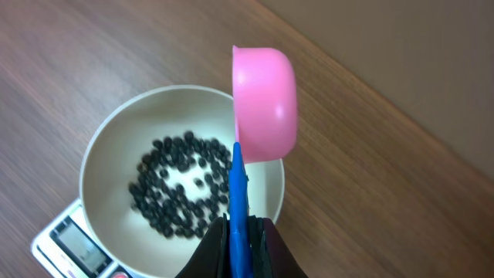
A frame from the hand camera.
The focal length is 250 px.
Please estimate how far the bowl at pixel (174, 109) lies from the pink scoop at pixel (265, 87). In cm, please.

Best guess: 15.8 cm.

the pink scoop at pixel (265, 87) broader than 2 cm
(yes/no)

Yes.

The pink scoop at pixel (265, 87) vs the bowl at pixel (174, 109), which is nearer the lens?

That's the pink scoop.

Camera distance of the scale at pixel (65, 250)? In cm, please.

It's roughly 24.5 cm from the lens.

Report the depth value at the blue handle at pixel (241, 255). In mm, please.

Its depth is about 73 mm.

